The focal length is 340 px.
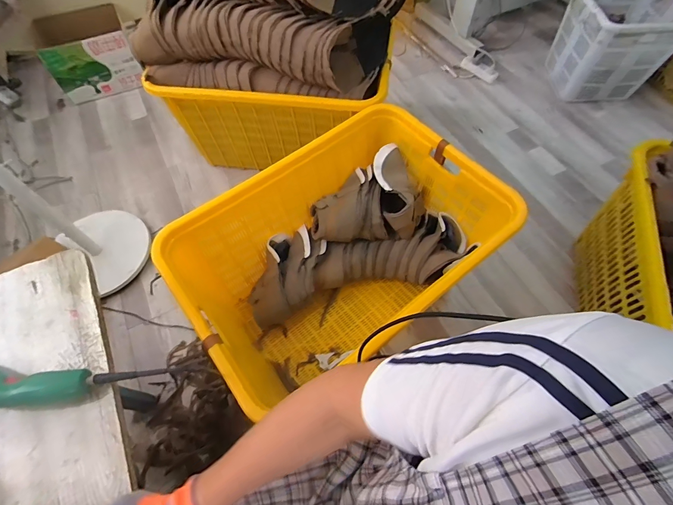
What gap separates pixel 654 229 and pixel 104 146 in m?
1.962

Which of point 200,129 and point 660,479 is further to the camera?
point 200,129

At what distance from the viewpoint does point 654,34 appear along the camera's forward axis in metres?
1.209

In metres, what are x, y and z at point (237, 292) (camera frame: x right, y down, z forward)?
(-0.319, 0.128, 1.110)

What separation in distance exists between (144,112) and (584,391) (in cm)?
195.4

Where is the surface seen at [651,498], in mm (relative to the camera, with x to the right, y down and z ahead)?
(127, 99, 139)

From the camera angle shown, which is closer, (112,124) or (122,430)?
(122,430)

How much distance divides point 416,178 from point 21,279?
3.094 ft

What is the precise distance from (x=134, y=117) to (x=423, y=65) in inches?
56.43

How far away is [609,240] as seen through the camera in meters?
0.947

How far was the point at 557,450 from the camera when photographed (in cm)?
16.5

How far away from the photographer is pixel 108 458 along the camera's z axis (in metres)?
0.454

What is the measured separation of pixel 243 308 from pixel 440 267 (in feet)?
2.070

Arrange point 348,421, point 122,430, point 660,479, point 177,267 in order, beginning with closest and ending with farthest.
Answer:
point 660,479
point 348,421
point 122,430
point 177,267

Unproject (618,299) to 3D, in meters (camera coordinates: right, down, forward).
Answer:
(0.687, 0.114, 0.840)

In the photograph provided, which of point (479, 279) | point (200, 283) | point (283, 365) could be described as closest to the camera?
point (200, 283)

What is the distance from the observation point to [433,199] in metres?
1.027

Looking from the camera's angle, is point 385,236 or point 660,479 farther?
point 385,236

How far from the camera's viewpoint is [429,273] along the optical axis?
102.8cm

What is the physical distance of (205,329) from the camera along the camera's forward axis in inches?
26.88

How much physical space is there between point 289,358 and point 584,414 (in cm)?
93.0

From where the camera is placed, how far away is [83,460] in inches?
17.87

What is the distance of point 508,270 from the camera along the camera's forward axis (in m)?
1.161
